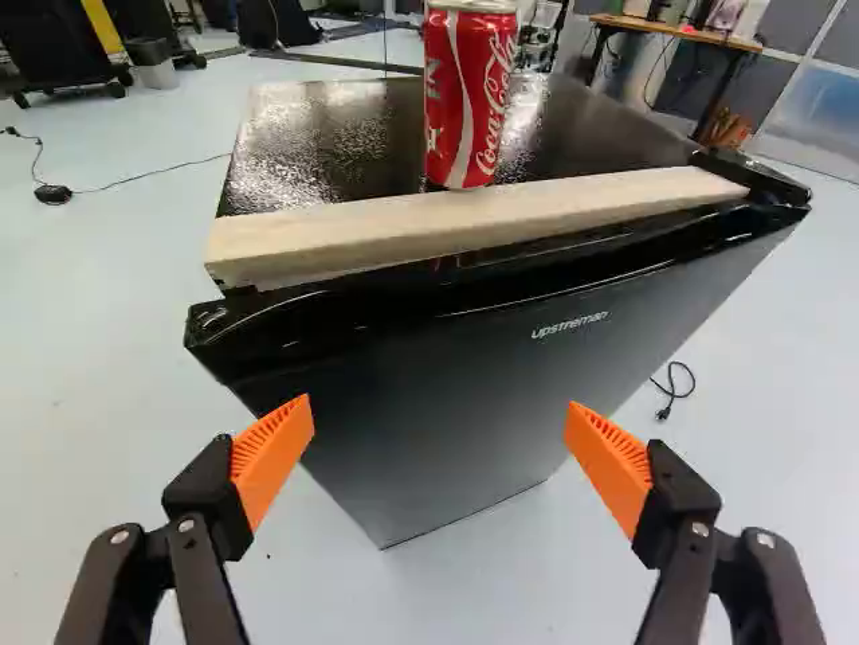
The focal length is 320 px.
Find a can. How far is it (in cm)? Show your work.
Pixel: (471, 93)
Edge pixels: (424, 94), (506, 94)
Span in pixels = 506 - 424 = 82 px
Real span ≈ 5.4 cm
Distance from the camera = focal length × real span / span in pixels = 320 × 5.4 / 82 = 21.1 cm
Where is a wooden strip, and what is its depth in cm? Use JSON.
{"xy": [471, 222], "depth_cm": 22.6}
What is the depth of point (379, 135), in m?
0.342
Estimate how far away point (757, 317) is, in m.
1.373
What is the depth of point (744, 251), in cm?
28.5
